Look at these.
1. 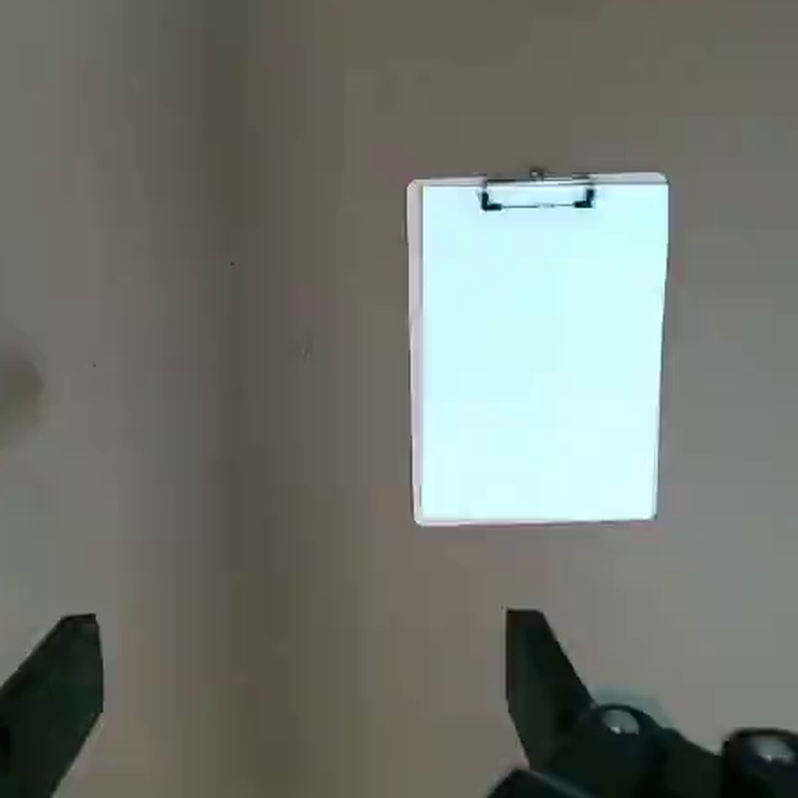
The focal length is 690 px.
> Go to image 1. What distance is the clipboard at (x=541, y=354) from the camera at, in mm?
609
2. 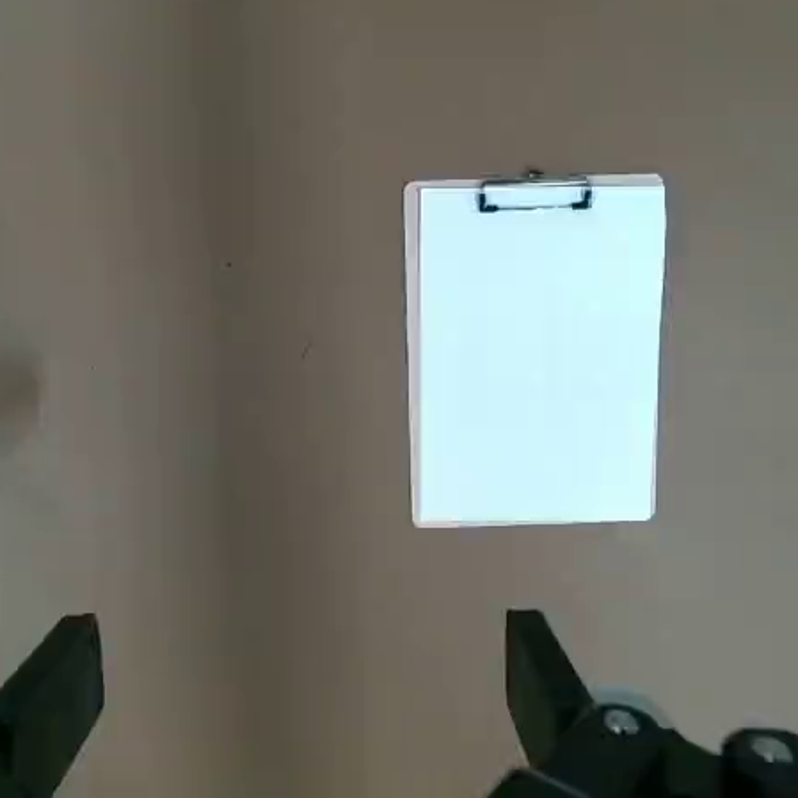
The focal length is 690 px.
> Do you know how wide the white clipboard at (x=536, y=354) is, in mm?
223
